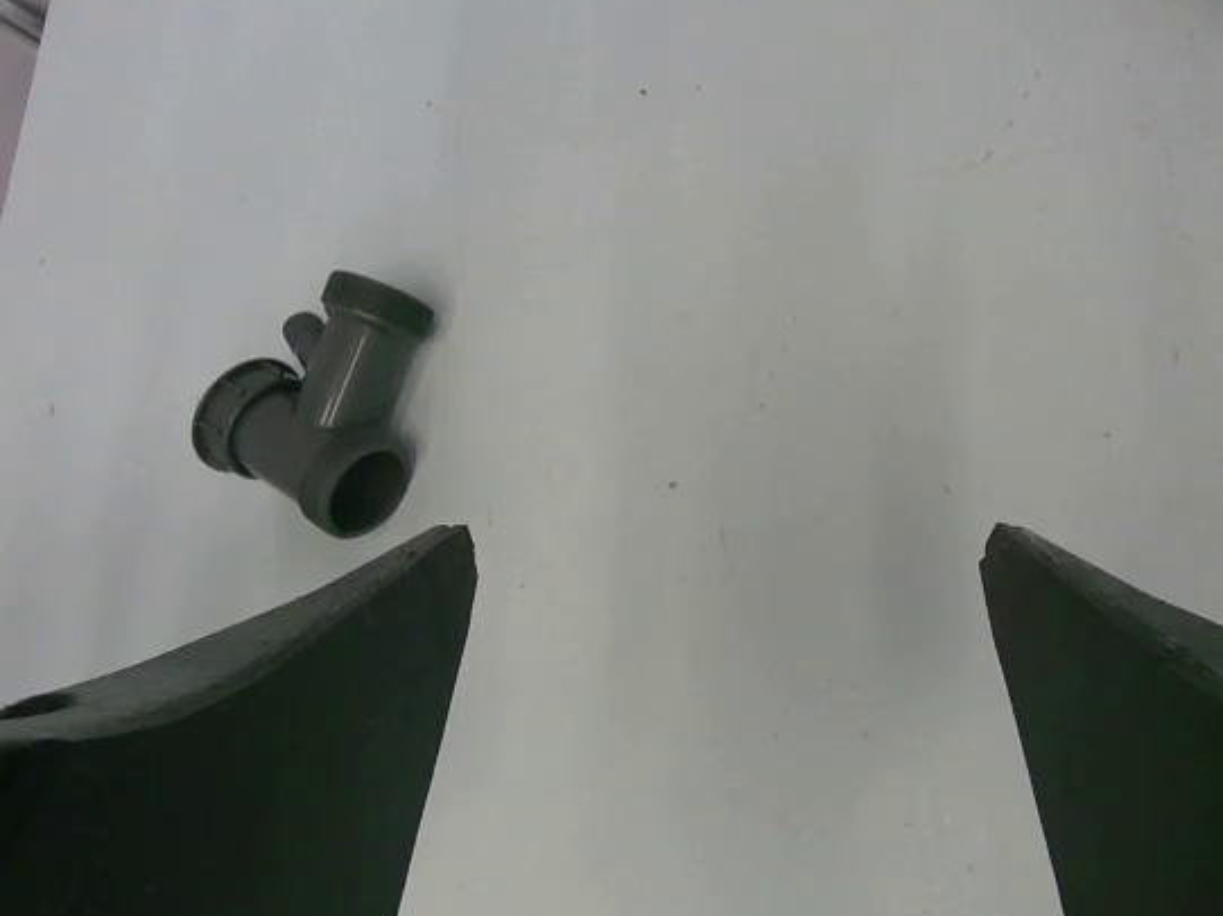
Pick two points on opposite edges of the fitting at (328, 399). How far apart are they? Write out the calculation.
Physical size ≈ 11.7 cm
Opposite edges: (279, 489), (391, 288)
Size in the image = sqrt((391 - 279)^2 + (489 - 288)^2) = 230 px
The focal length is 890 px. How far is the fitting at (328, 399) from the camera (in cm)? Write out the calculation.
Distance = focal length * physical size / size in the image = 890 * 11.7 / 230 = 45.3 cm
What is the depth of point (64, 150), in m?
0.66
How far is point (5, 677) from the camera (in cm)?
55.4
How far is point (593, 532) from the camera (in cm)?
43.7
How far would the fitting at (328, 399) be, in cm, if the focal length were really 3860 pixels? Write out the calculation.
Distance = focal length * physical size / size in the image = 3860 * 11.7 / 230 = 196.4 cm
